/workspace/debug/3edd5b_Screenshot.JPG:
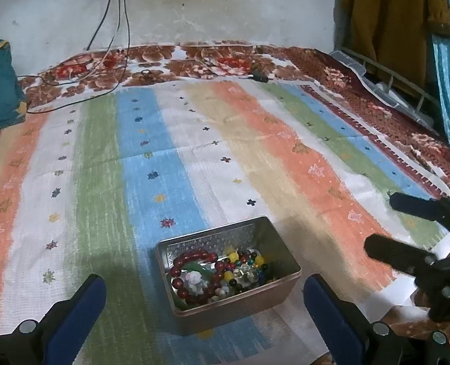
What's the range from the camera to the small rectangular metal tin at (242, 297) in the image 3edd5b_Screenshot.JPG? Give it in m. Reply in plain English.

It's 0.215 meters away.

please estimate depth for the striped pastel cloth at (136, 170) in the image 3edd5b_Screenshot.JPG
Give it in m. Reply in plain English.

Estimated at 0.434 meters.

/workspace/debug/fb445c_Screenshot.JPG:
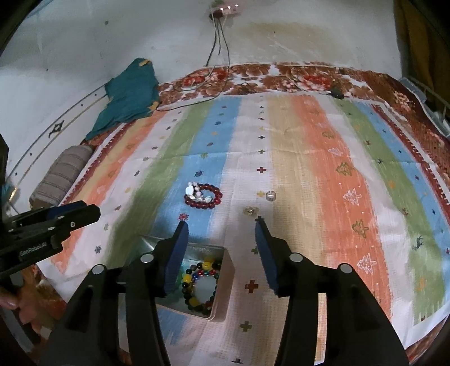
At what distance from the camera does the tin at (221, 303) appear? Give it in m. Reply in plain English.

0.162 meters from the camera.

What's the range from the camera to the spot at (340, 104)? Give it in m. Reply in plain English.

The camera is 0.511 meters from the spot at (340, 104).

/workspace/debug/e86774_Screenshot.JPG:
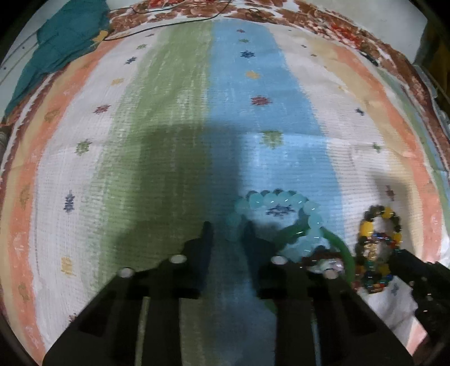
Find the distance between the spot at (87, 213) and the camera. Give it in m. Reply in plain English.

The depth is 0.107 meters.

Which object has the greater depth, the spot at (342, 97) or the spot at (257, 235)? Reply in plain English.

The spot at (342, 97) is the more distant one.

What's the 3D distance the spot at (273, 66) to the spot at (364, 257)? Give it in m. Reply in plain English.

It's about 0.254 meters.

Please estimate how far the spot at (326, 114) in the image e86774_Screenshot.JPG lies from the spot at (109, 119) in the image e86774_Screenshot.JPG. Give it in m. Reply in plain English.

~0.242 meters

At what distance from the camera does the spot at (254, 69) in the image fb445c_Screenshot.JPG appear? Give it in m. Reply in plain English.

I'd say 0.778 meters.

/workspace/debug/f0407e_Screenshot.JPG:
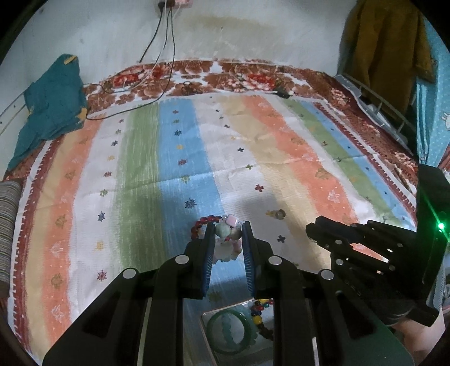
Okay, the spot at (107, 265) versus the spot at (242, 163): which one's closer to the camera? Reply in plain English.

the spot at (107, 265)

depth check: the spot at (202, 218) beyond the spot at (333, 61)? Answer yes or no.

no

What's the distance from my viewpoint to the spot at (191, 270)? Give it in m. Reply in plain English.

Around 0.073 meters.

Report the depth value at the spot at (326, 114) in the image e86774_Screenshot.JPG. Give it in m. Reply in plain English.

Estimated at 0.165 meters.

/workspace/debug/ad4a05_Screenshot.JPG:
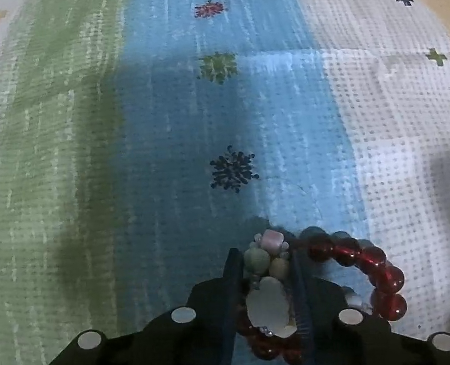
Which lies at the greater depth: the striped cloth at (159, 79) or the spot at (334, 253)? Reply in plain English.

The striped cloth at (159, 79) lies farther out.

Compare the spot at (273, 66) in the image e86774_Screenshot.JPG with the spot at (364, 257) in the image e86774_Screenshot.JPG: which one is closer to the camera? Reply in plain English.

The spot at (364, 257) in the image e86774_Screenshot.JPG is closest.

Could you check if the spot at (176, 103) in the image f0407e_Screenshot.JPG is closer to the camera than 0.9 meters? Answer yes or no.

yes

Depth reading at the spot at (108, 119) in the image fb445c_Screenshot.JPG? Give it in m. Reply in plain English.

Roughly 0.745 meters.

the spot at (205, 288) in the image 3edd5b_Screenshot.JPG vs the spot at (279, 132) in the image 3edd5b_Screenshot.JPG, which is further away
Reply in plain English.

Probably the spot at (279, 132) in the image 3edd5b_Screenshot.JPG.

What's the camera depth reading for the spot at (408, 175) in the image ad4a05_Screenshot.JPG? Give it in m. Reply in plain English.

About 0.137 meters from the camera.

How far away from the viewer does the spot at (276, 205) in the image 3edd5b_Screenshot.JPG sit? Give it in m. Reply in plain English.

Close to 0.405 meters.

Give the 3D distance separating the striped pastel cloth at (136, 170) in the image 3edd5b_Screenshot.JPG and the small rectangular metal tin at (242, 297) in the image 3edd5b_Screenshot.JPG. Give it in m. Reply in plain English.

Close to 0.315 meters.

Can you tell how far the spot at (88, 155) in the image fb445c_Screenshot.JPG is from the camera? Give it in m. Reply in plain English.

It's 0.600 meters away.

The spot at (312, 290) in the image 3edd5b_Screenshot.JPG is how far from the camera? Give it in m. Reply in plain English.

It's about 0.099 meters away.

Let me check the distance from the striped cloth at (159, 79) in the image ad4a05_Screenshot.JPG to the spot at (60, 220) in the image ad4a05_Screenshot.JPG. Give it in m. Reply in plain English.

I'd say 0.089 meters.

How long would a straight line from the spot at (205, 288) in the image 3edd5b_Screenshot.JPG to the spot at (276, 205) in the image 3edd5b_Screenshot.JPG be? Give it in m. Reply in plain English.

About 0.193 meters apart.

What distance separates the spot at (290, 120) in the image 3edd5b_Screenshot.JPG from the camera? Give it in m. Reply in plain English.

Estimated at 0.668 meters.

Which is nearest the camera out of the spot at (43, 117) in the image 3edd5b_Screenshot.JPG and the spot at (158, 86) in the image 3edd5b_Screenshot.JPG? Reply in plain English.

The closer one is the spot at (43, 117) in the image 3edd5b_Screenshot.JPG.

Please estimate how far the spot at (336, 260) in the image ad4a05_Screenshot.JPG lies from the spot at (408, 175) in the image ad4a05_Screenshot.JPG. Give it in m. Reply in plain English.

They're about 0.060 meters apart.

